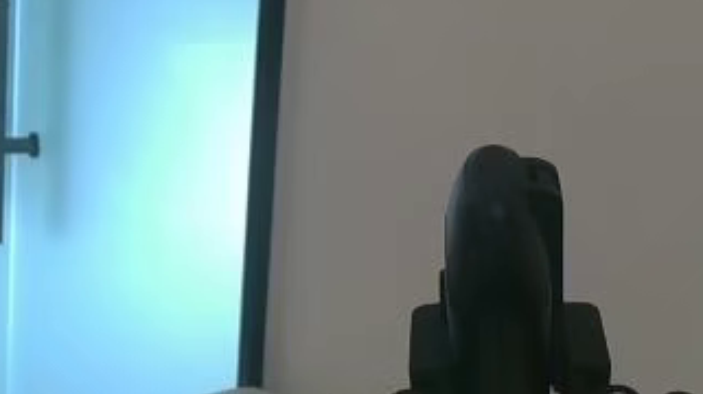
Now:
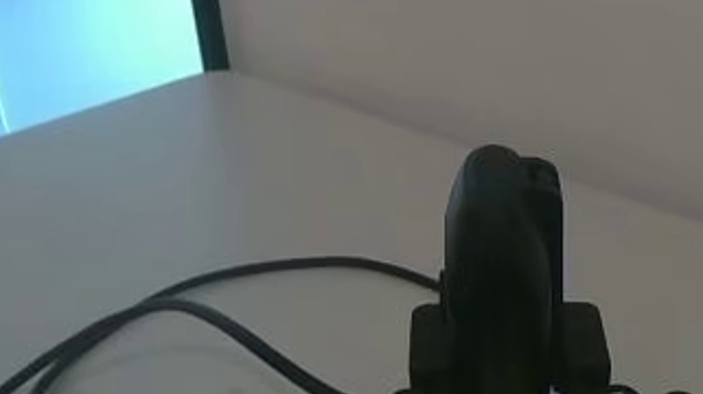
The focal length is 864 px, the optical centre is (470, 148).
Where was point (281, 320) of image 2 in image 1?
out of view
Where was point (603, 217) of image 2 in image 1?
out of view
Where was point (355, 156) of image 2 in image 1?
out of view
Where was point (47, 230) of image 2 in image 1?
out of view
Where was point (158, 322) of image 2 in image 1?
out of view
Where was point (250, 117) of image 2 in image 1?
out of view
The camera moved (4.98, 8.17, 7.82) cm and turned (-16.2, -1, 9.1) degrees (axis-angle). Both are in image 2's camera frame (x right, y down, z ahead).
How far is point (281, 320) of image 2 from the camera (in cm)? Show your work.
Match in image 1: out of view, so can't triangulate
Depth ≈ 41.7 cm
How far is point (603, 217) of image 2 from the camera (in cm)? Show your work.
Match in image 1: out of view, so can't triangulate
Depth ≈ 48.9 cm
